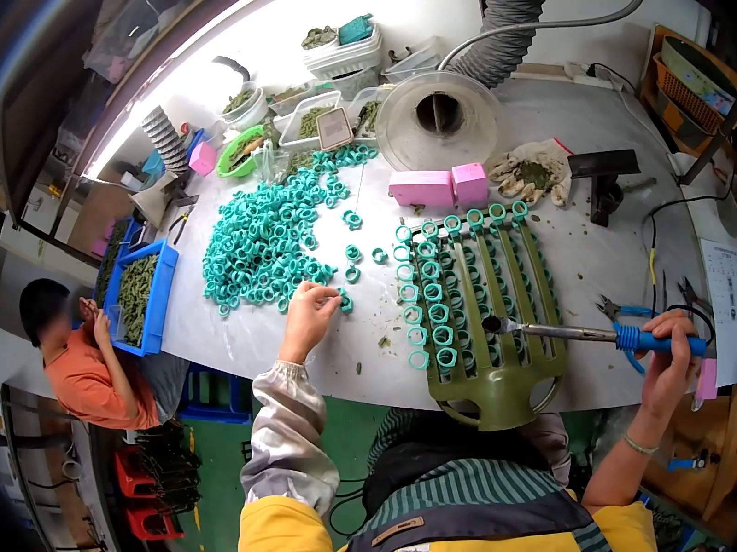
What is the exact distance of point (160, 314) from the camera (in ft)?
2.319

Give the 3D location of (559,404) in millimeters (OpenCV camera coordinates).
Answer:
(272, 182, 308)

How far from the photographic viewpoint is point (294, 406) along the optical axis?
0.367 m

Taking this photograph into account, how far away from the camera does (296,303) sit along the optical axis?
43.4 centimetres

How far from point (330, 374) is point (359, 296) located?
5.77 inches

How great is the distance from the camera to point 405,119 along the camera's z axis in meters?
0.479

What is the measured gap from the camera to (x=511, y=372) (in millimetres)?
324

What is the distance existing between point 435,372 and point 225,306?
1.657 ft

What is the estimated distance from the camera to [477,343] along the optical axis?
362mm

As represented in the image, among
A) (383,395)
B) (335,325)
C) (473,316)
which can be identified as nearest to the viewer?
(473,316)

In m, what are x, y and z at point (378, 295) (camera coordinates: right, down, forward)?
(0.017, 0.033, 0.490)

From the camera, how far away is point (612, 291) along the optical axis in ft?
1.100

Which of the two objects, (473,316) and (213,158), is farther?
(213,158)

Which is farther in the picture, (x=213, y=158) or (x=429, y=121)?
(x=213, y=158)

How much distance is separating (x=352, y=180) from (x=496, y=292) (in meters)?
0.401

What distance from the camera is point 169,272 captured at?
0.749 m

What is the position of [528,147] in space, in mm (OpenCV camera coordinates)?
(320, -267, 467)

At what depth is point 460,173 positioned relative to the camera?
436mm

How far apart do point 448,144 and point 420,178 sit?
0.145 meters

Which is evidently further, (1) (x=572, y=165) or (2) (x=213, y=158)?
(2) (x=213, y=158)

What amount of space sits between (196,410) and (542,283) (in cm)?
147.5

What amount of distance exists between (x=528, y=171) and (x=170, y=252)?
100.6 centimetres

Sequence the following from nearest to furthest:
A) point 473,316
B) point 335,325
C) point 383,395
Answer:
point 473,316
point 383,395
point 335,325
